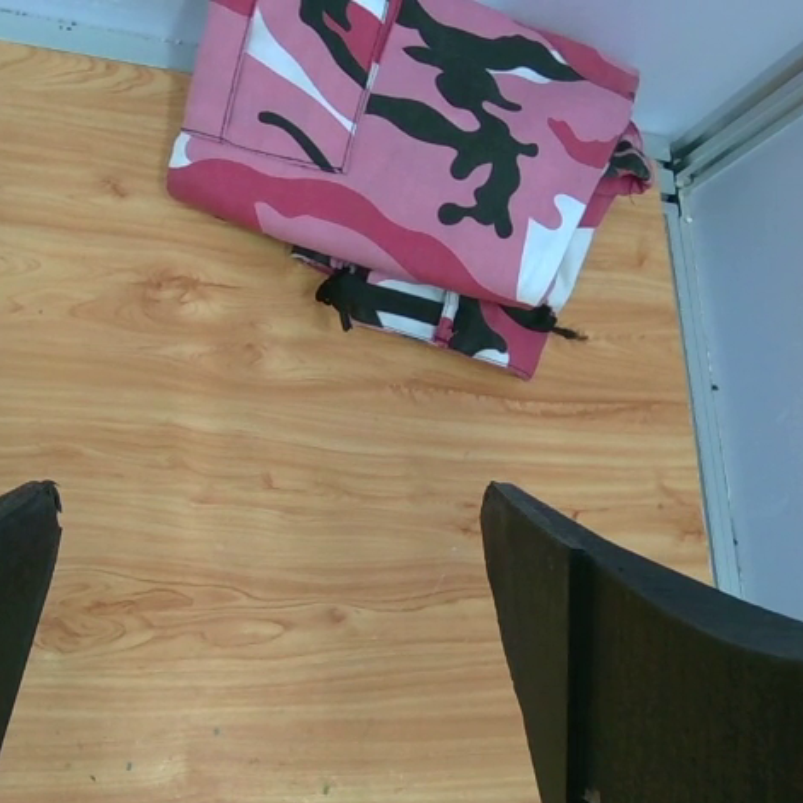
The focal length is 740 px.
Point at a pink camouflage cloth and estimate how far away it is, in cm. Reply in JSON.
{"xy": [411, 137], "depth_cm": 40.8}
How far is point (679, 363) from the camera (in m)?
0.514
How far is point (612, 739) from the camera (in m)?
0.089
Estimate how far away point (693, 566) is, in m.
0.477
